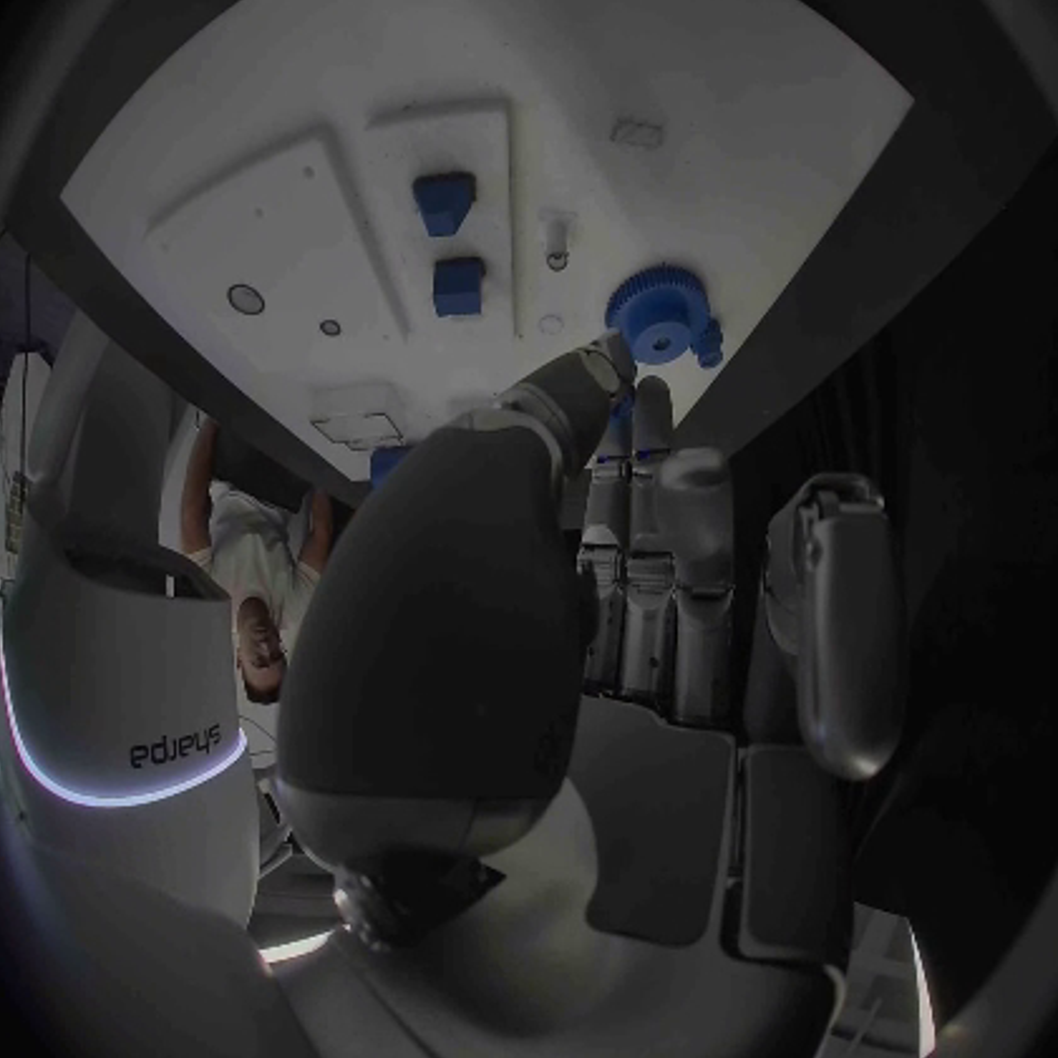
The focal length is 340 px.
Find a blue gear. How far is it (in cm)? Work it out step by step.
Position in the image: (661, 316)
Opposite edges: (662, 362), (666, 266)
Size in pixels = √((666 − 662)² + (362 − 266)²) = 96 px
Real size ≈ 4.5 cm
Distance = focal length × real size ÷ size in pixels = 340 × 4.5 ÷ 96 = 15.9 cm
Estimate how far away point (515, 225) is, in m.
0.133
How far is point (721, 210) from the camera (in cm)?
12.3
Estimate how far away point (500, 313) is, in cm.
17.0
